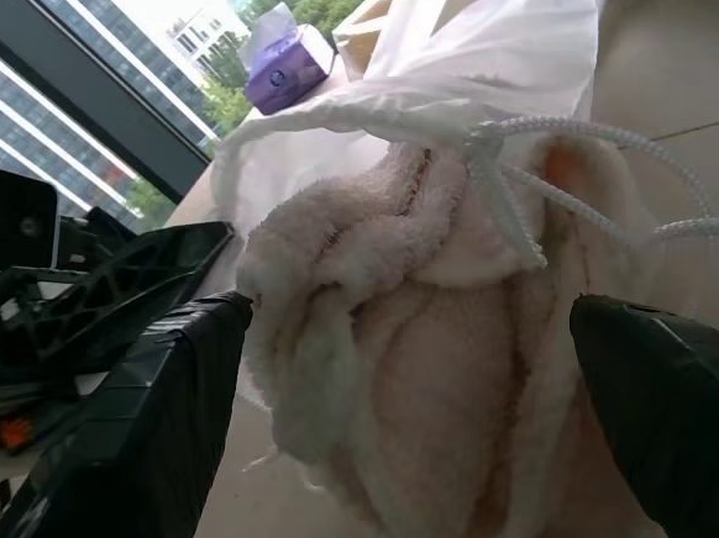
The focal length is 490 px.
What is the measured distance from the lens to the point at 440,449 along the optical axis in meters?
0.11

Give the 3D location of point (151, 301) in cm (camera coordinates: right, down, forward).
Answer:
(-6.1, 1.0, 14.4)

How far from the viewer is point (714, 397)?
0.06 meters

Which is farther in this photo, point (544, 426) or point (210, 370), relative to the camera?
point (544, 426)

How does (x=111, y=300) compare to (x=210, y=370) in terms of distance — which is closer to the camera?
(x=210, y=370)

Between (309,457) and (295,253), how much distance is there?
0.147 ft

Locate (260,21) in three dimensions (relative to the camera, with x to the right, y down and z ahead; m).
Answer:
(-0.132, -0.331, 0.646)

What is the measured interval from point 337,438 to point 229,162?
94mm

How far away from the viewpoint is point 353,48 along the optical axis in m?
0.48

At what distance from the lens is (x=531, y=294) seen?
120 mm

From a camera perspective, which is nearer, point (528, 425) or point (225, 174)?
point (528, 425)

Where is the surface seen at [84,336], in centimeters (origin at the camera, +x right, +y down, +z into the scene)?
(-8.1, 2.0, 14.3)

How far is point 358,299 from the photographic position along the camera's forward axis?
0.11 metres

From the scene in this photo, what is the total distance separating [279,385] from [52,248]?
12.1 cm

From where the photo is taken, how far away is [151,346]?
7.0 centimetres

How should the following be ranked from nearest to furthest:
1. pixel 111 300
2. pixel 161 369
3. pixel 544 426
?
pixel 161 369 → pixel 544 426 → pixel 111 300

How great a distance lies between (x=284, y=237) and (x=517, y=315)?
0.06 metres

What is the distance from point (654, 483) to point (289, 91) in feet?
2.09

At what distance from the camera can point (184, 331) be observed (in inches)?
2.91

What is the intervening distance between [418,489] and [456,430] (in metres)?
0.02

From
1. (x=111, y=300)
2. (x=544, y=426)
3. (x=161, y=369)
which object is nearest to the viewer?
(x=161, y=369)

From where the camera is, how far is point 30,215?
172mm

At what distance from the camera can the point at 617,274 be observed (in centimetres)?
11.8
